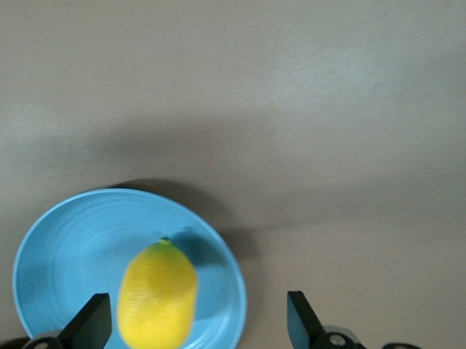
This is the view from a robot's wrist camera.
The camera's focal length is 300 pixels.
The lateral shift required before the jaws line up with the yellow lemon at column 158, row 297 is 3.2 cm left.
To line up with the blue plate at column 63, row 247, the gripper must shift left.
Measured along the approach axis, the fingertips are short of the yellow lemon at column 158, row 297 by 4.5 cm.
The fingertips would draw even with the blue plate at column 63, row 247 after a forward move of 9.8 cm.
